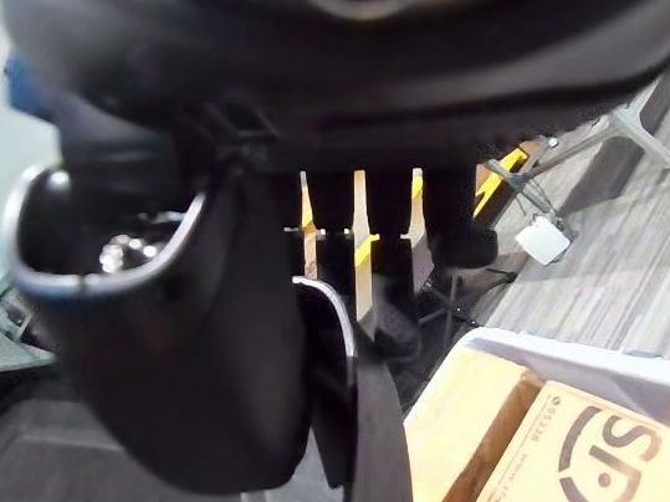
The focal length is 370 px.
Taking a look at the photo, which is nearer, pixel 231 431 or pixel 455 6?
pixel 455 6

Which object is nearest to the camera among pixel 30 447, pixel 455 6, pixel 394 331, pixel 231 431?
pixel 455 6

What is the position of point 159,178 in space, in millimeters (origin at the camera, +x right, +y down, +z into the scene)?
(-22, -9, 48)

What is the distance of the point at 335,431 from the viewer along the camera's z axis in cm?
7.6

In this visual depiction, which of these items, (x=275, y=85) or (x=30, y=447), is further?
(x=30, y=447)

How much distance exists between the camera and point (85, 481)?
18.6 cm

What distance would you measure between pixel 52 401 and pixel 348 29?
27.1 centimetres

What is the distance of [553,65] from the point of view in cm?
4.8

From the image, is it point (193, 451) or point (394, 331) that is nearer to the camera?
point (193, 451)

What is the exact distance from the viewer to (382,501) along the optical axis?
0.237 feet

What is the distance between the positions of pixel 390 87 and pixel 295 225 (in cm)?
7.8

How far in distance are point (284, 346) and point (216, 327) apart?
0.02 metres

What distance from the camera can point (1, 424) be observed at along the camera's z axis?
0.716 ft

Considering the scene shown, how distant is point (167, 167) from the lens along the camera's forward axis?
47 mm

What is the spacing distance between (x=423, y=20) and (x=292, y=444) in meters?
0.07

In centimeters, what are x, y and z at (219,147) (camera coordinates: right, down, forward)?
(-1.5, -1.4, 4.9)

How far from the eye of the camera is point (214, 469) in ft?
0.22

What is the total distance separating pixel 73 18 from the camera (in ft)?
0.13

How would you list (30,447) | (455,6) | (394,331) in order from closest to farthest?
(455,6)
(394,331)
(30,447)

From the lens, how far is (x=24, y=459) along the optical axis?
20.1 cm

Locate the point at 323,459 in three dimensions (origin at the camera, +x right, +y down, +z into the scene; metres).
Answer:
(-0.002, 0.043, 0.077)

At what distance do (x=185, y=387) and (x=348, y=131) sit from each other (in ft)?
0.14
